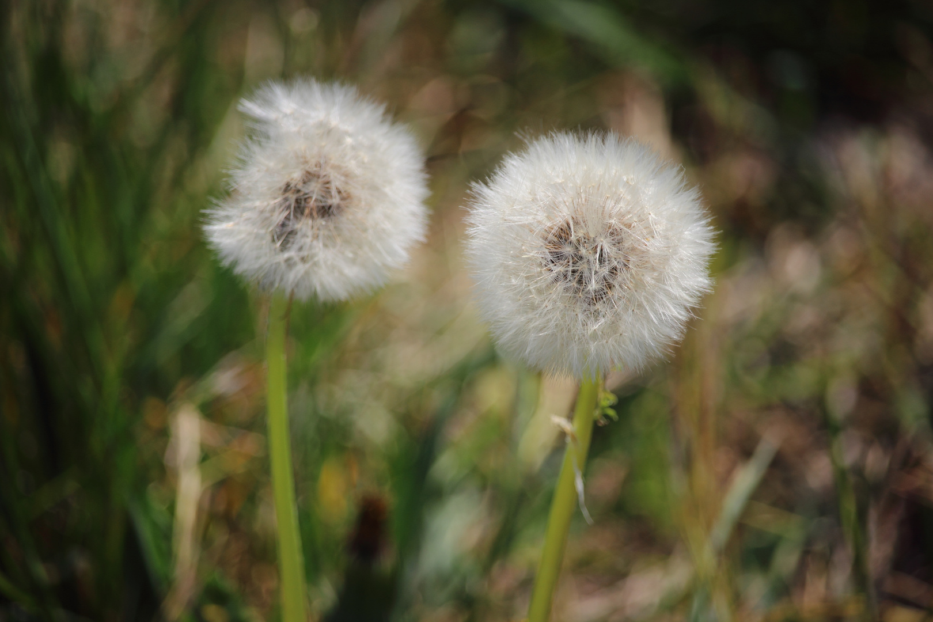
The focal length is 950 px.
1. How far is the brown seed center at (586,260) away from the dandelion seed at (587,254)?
0.1 cm
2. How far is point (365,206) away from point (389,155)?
1.3 cm
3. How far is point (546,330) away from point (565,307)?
0.5 cm
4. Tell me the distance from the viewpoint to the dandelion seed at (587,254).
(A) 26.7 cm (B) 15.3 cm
(B) 15.3 cm
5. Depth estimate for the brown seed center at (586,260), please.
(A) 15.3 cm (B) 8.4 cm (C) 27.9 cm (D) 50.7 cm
(A) 15.3 cm
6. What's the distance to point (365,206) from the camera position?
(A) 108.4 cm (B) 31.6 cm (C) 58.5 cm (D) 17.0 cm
(D) 17.0 cm
